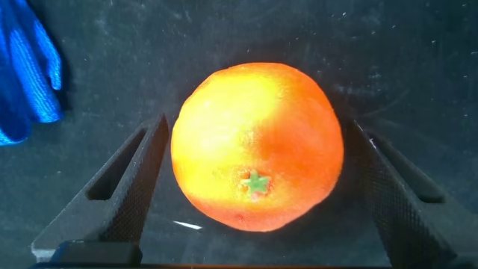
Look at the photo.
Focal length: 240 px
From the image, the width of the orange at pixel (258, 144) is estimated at 66 millimeters.
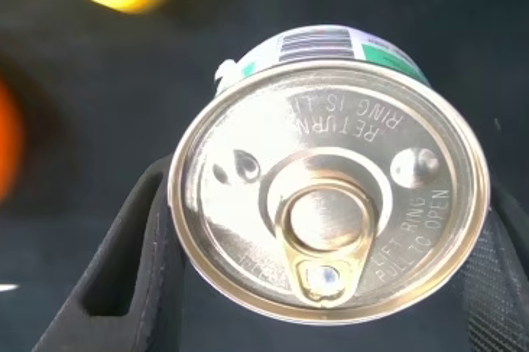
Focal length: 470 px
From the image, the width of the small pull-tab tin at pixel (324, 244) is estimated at 22 millimeters.
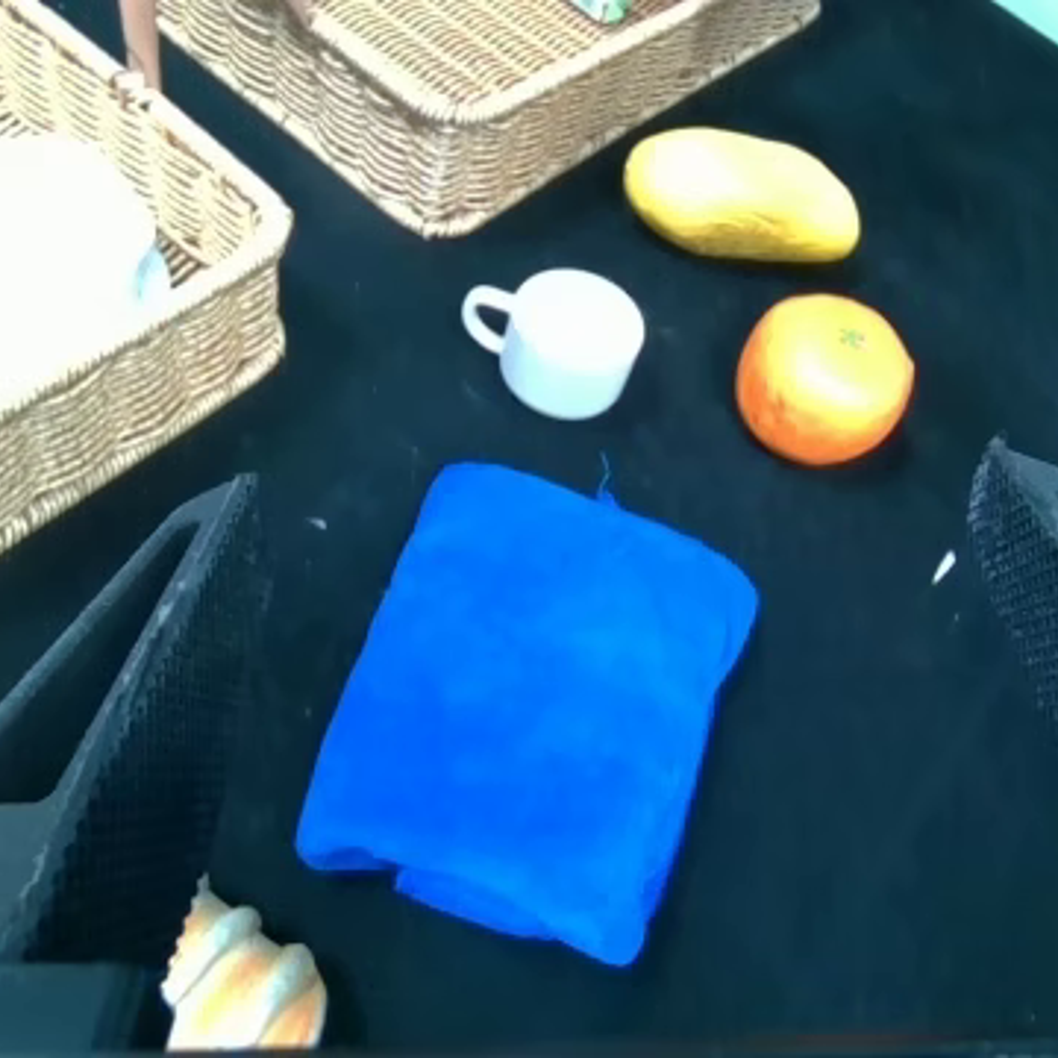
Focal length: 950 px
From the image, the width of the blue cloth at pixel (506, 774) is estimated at 115 millimeters.
